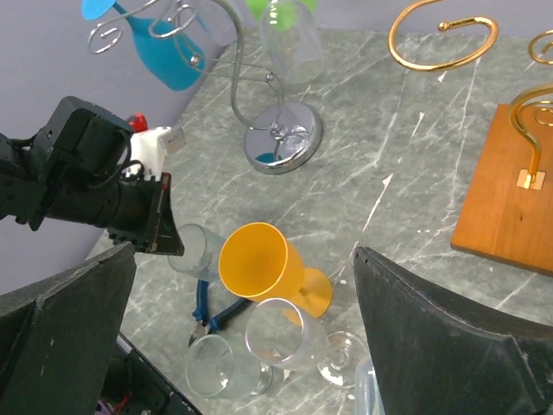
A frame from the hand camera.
Looking at this photo, what's the depth of pixel column 485, row 341? [centimeters] 6.5 cm
Please report the distance between the lens and pixel column 308, row 41. [centimeters] 45.3 cm
what depth is pixel column 263, row 137 at
[centimeters] 67.9 cm
